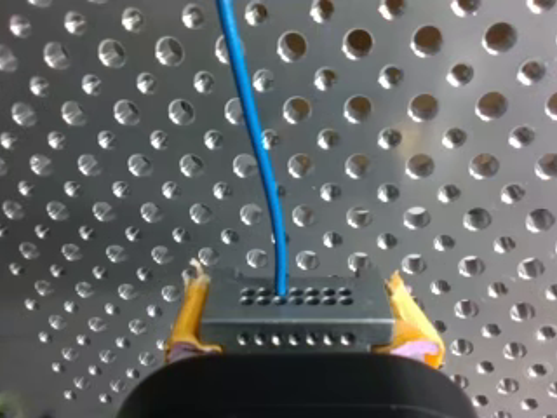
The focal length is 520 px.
Give the depth of the spot at 444,283 relative to the camera. Use cm. A rough figure will do. Return JSON.
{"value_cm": 20}
Tell me: the spot at 489,364 or the spot at 199,114, which is nearer the camera? Return JSON.
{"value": "spot at 199,114"}
what depth is the spot at 382,98 at
Use cm. A rough figure will do. Return JSON.
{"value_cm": 17}
Depth estimate for the spot at 284,133, please. Use cm. A rough figure will do. Return JSON.
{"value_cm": 18}
how far away is the spot at 444,283 from the spot at 284,133
Use cm. A rough figure will do. Return JSON.
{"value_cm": 8}
